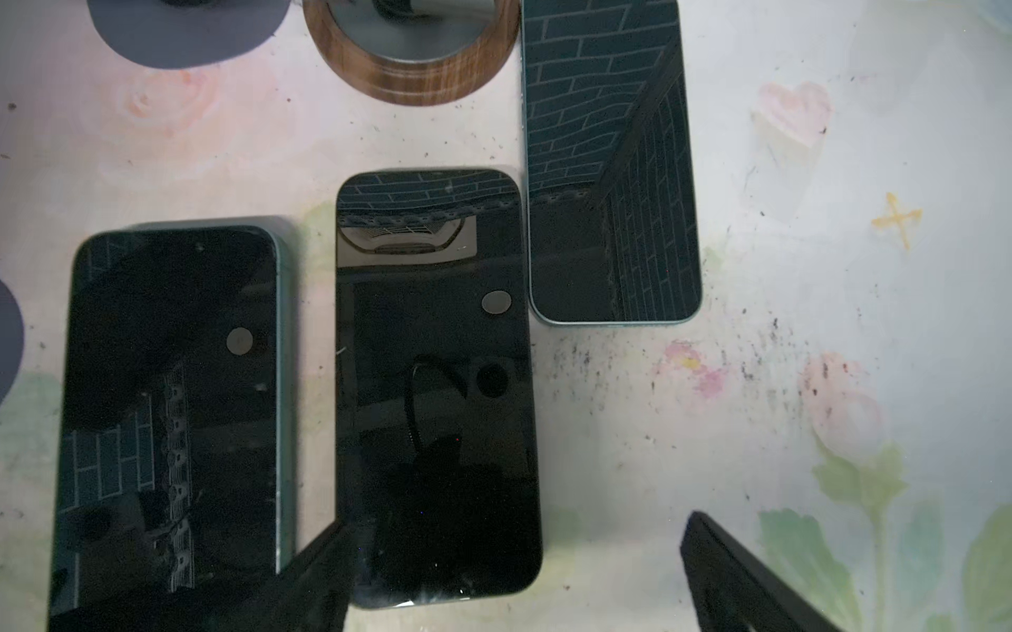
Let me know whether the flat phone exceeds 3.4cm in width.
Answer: yes
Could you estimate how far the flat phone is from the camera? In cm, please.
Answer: Looks like 13.2cm.
